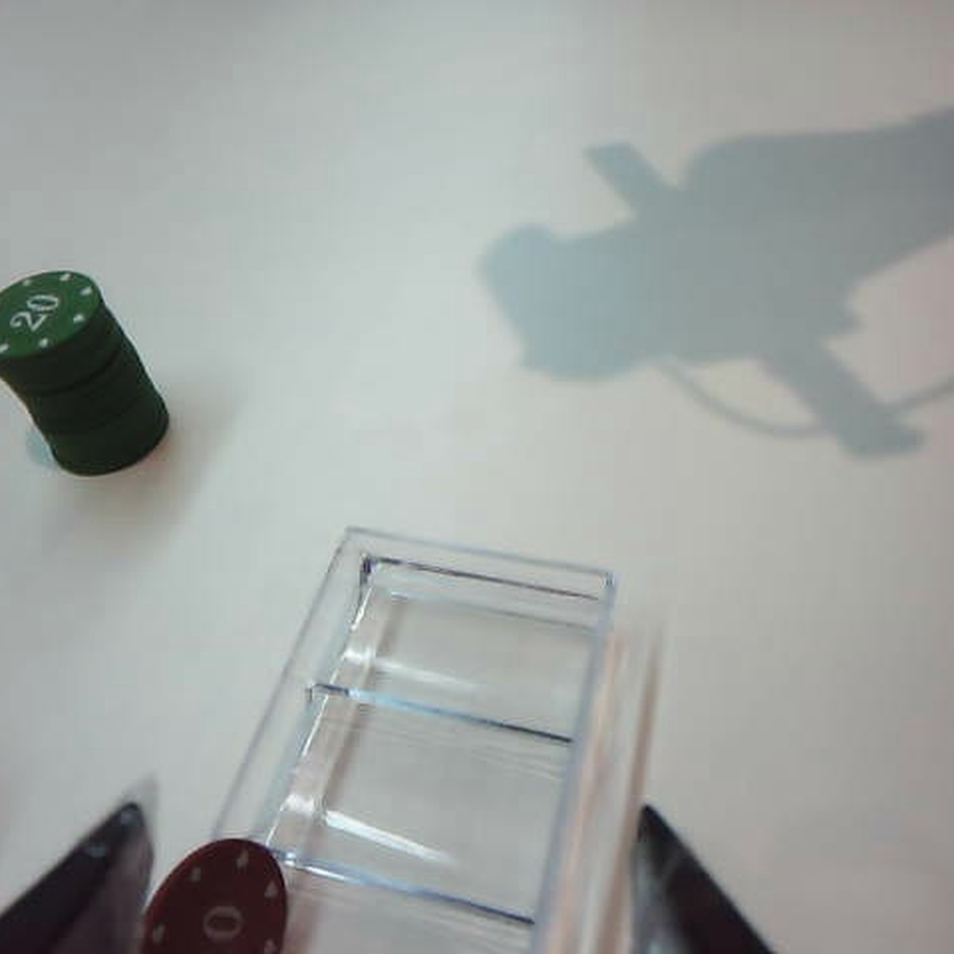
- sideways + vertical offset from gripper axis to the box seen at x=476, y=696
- 0.9 cm right, 8.7 cm down
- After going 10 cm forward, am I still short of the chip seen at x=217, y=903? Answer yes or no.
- no
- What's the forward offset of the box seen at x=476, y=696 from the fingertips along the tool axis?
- approx. 11.6 cm
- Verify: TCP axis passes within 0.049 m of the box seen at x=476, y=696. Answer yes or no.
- no
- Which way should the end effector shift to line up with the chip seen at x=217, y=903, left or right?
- left
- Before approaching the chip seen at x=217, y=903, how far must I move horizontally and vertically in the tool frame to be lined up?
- 4.4 cm left, 8.8 cm down
